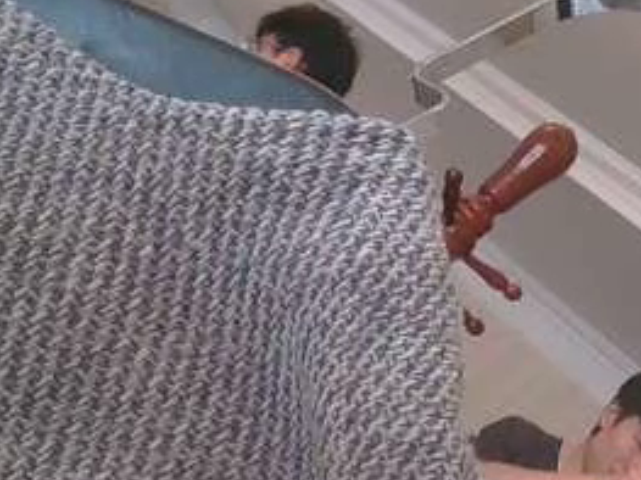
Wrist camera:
> Kindly provide the distance between the point at (576, 369) and the point at (542, 288). I need it in feet. Answer in JSON.
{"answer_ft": 1.3}
> From where the camera is, is the point at (576, 369) the more distant one compared to the point at (639, 218)? Answer in JSON.
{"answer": true}
> Can you estimate how far the point at (612, 252) is from the point at (620, 169)? I need it in feet. Answer in JSON.
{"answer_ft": 1.1}
> Does the camera see the point at (612, 252) from a shorter distance than the point at (542, 288)? Answer in JSON.
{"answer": true}
> What distance separates the point at (600, 103) from the camera? I need it in feet. Answer in JSON.
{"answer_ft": 10.4}
